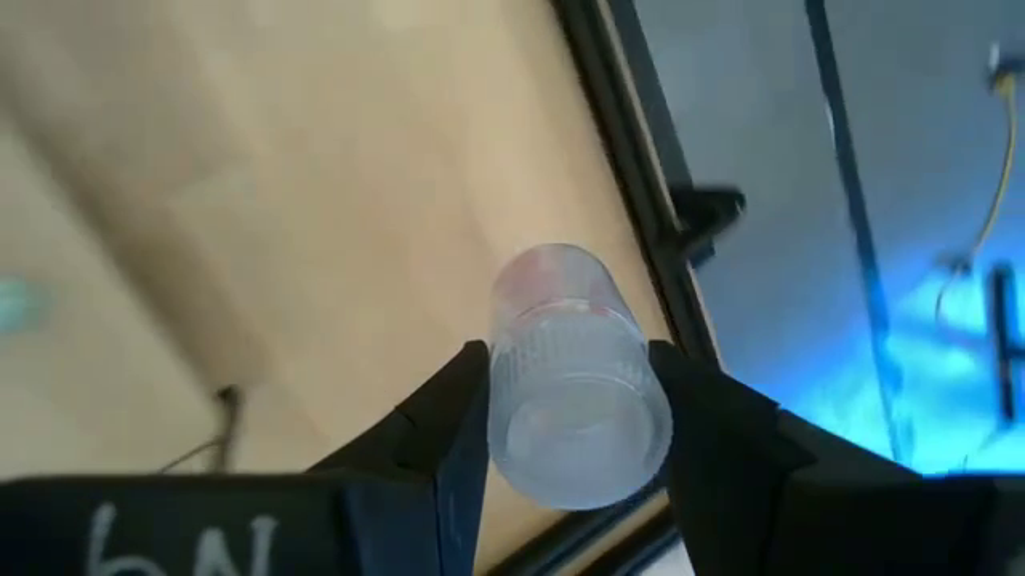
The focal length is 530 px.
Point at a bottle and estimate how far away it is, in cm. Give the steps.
Location: (578, 415)
Opposite edges: (490, 377), (655, 377)
Span in pixels = 655 - 490 = 165 px
Actual span ~ 2.8 cm
Distance = focal length * actual span / span in pixels = 530 * 2.8 / 165 = 9.0 cm
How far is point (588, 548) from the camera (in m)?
0.380
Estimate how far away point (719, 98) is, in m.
1.289
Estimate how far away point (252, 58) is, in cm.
25.9
